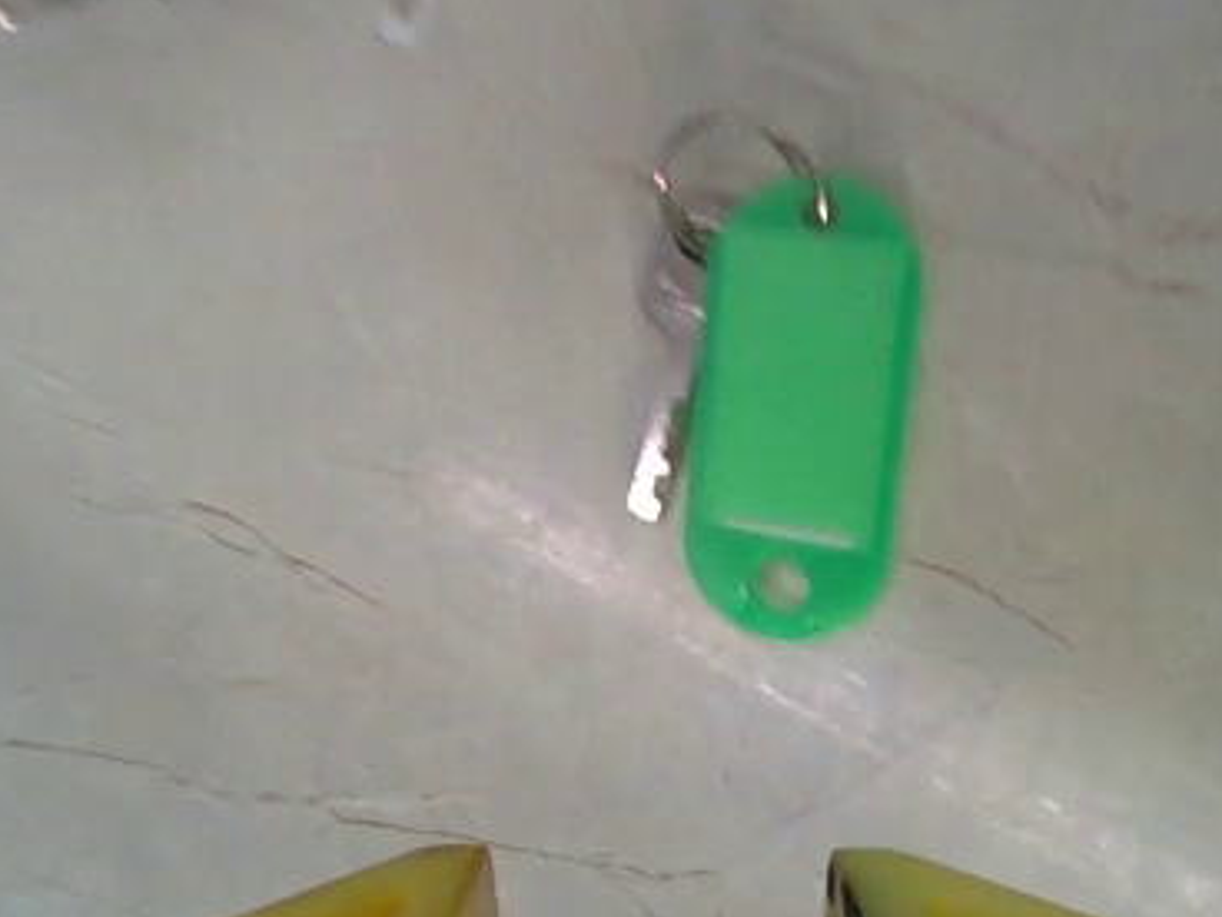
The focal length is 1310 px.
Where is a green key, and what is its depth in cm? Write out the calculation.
Pixel: (811, 304)
Endpoints: (776, 637), (826, 181)
Size in the image = sqrt((826 - 776)^2 + (637 - 181)^2) = 459 px
Real size: about 4.8 cm
Depth = focal length * real size / size in the image = 1310 * 4.8 / 459 = 13.7 cm
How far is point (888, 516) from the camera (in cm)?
13.3
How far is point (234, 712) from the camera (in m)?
0.178
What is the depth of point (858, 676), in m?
0.140
